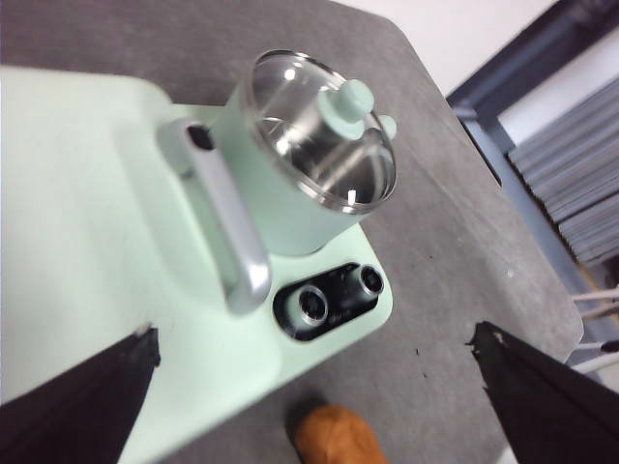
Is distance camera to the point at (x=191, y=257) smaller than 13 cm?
Nope.
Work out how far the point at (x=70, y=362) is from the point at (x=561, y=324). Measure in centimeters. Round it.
Just about 81 cm.
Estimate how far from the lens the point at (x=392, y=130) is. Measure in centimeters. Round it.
Approximately 50 cm.
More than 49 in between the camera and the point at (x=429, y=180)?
Nope.
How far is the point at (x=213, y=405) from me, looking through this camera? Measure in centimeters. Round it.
26 cm from the camera.
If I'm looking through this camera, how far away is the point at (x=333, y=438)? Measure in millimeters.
Roughly 357 mm.
